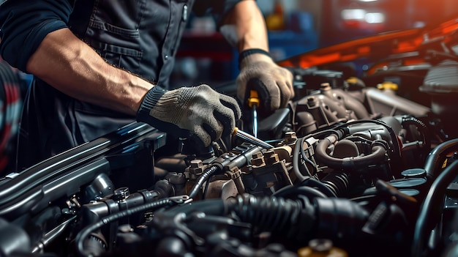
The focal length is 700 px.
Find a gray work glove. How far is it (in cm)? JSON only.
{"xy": [190, 112], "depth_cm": 130.5}
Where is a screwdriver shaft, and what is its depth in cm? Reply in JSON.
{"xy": [251, 138], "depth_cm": 132.0}
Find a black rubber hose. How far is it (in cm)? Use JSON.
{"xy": [275, 214], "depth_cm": 98.7}
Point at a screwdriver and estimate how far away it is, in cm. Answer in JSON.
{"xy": [254, 110], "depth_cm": 148.2}
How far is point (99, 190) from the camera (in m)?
1.19
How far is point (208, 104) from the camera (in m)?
1.30
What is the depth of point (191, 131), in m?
1.30
